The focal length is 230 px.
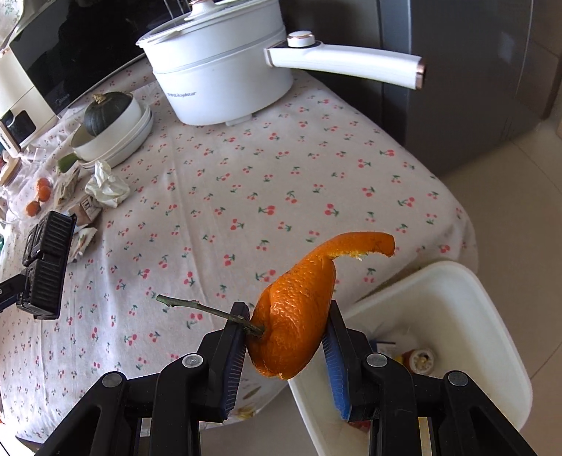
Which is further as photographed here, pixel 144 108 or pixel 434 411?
pixel 144 108

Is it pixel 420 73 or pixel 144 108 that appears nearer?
pixel 420 73

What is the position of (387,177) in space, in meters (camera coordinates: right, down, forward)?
(0.119, -0.056, 0.249)

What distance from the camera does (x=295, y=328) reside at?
0.090m

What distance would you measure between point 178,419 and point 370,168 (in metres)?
0.276

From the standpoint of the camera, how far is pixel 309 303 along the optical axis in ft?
0.315

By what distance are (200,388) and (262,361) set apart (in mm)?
32

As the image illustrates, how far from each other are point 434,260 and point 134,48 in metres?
0.707

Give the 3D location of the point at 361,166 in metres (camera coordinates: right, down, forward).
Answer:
(0.092, -0.071, 0.264)

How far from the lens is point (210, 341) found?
83mm

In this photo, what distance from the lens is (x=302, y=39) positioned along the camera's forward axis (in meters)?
0.244

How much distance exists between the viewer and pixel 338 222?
23.2 cm

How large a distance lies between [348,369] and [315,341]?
0.083 feet

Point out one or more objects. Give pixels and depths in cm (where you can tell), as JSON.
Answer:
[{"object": "white bin", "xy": [450, 319]}, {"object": "green stem", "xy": [182, 303]}, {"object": "long handle", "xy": [343, 62]}, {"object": "orange peel", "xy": [298, 311], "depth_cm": 9.3}]

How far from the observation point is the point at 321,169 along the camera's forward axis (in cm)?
27.3

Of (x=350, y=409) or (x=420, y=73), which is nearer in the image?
(x=350, y=409)

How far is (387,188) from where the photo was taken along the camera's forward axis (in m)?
0.242

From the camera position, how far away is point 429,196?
226 millimetres
